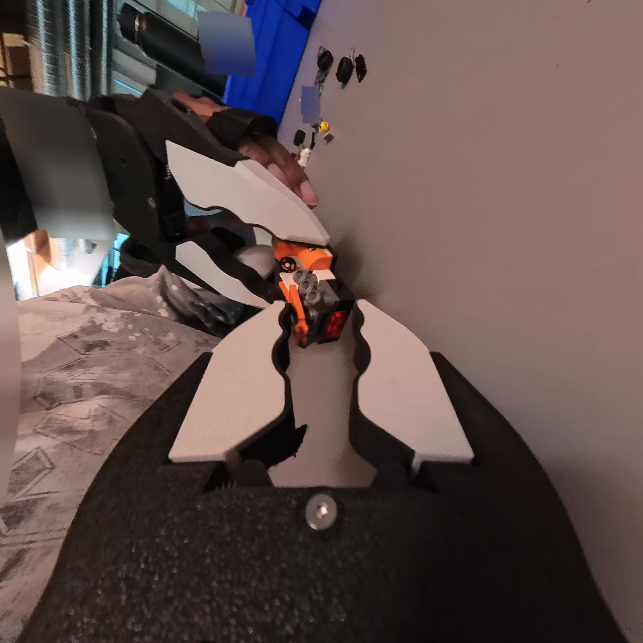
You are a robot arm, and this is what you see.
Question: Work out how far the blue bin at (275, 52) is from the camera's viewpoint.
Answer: That's 46.5 cm.

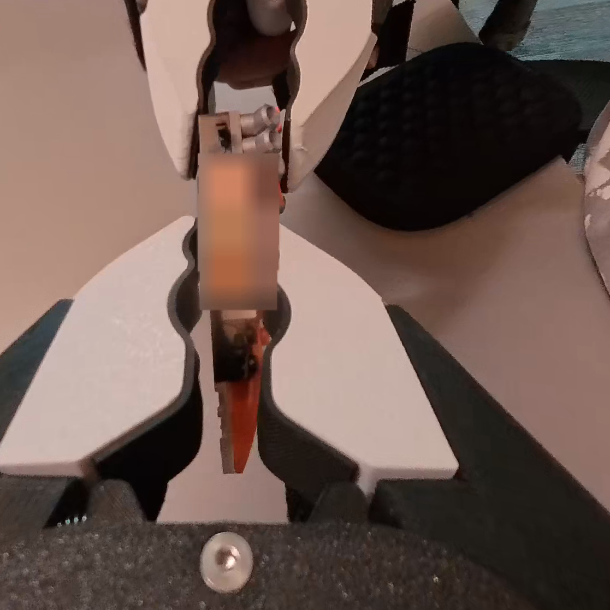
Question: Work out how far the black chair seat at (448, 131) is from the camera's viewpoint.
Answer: That's 30.6 cm.

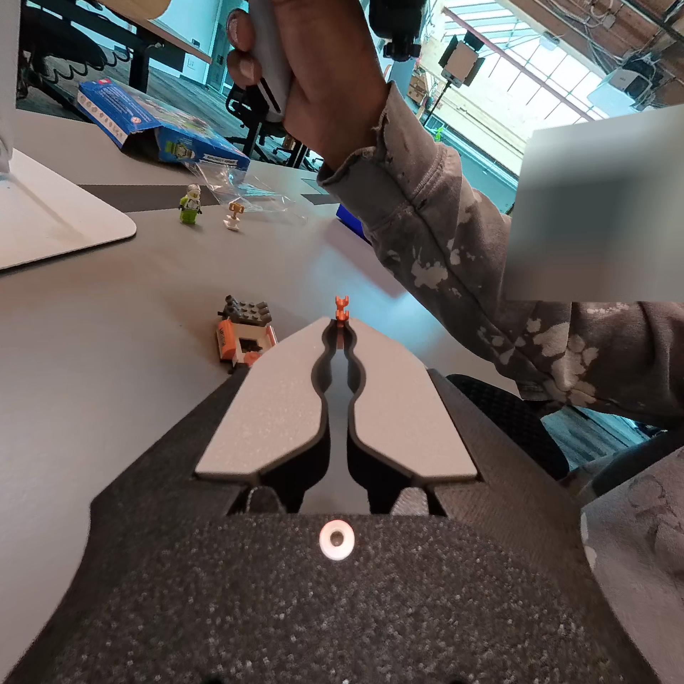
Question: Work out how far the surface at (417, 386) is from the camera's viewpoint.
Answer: That's 8.8 cm.

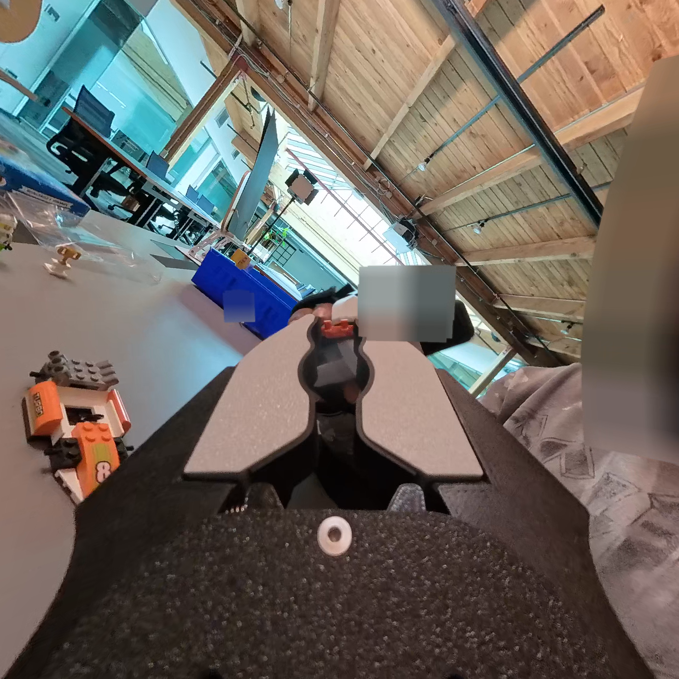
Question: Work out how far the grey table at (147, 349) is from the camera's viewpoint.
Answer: That's 31.4 cm.

